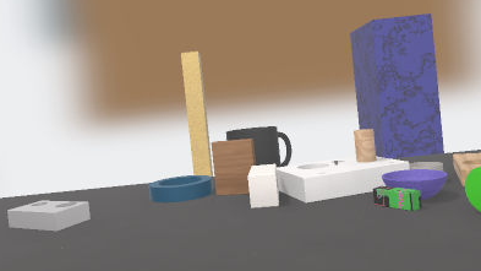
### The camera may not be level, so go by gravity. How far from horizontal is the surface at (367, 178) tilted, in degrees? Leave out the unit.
90

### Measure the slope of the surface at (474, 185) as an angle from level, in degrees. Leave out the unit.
90

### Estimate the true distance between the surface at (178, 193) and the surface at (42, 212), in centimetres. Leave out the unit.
20

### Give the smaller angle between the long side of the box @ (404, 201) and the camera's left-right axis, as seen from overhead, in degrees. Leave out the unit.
54

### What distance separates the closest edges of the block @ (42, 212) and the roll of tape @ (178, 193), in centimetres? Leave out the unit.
11

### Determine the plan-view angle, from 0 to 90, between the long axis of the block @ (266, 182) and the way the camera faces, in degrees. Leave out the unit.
5

